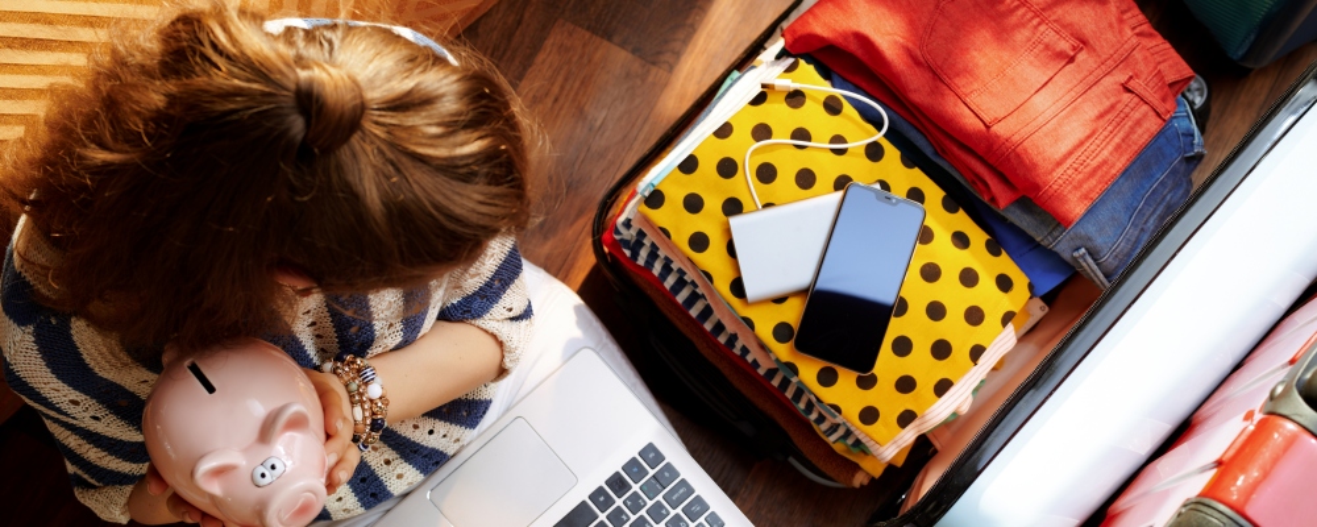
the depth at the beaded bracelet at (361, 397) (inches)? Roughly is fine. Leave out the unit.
30
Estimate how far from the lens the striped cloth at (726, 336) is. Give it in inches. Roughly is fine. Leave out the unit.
38
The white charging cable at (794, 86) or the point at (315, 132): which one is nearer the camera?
point at (315, 132)
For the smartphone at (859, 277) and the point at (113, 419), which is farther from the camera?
smartphone at (859, 277)
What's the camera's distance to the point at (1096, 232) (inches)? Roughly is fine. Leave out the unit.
36
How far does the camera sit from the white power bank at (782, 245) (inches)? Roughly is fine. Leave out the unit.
35
